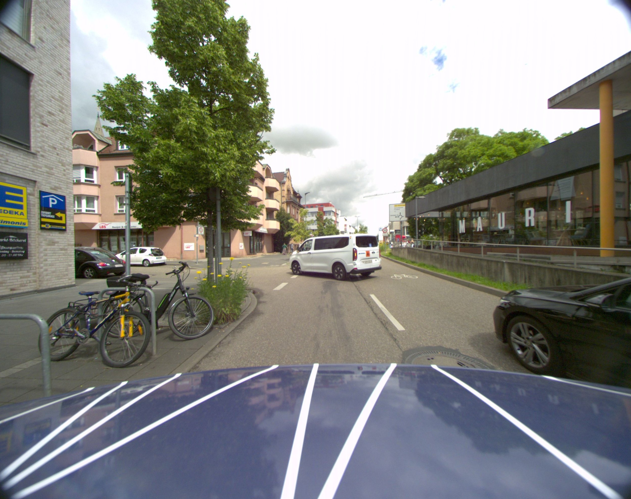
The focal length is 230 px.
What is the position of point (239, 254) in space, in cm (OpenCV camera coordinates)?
(-769, 51, 2345)

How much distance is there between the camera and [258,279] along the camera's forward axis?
1162 centimetres

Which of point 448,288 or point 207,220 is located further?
point 448,288

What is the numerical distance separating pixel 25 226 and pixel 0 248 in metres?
0.95

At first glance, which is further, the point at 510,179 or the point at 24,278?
the point at 510,179

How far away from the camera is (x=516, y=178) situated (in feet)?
35.4

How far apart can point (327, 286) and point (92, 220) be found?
80.8 feet

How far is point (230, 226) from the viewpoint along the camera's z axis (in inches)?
244

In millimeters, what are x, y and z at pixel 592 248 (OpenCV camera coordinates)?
(10070, -41, 8285)

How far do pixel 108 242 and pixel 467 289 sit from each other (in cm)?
3404

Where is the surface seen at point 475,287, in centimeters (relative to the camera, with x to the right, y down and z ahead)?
(506, 121, 721)

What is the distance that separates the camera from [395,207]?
75.7 feet

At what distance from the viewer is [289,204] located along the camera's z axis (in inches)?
1475

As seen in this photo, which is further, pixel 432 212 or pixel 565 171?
pixel 432 212

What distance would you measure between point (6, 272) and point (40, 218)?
1804 millimetres

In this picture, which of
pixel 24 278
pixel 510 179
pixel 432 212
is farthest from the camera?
pixel 432 212

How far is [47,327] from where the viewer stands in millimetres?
3110

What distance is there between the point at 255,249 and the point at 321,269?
2035 cm

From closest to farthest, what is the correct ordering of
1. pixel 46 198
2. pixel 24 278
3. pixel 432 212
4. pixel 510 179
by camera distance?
pixel 24 278 < pixel 46 198 < pixel 510 179 < pixel 432 212

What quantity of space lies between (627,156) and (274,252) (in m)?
32.2

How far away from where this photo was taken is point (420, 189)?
113ft

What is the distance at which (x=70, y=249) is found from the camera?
8.37 meters

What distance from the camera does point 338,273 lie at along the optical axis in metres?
9.65
